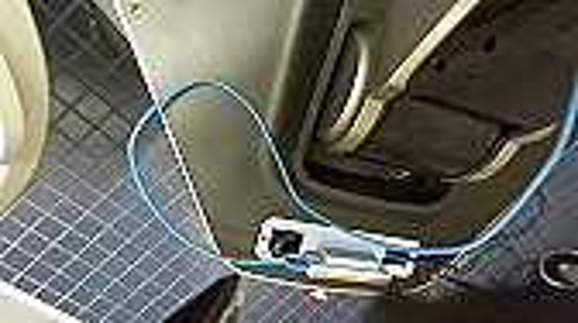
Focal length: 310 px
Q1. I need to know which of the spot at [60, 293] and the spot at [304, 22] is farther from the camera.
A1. The spot at [60, 293]

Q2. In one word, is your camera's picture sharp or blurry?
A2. Blurry

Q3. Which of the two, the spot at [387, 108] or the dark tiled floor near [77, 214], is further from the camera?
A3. The dark tiled floor near [77, 214]

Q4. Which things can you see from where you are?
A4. I can see a blue cable, a pale device with a dark opening, a dark grey panel with a recess, and a tiled floor.

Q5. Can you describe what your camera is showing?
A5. A blue cable loops over a dark grey panel and past a pale device at its edge, with a dark blue tiled floor below.

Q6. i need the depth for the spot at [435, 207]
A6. 37.3 centimetres

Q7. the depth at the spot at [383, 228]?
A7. 39.3 centimetres

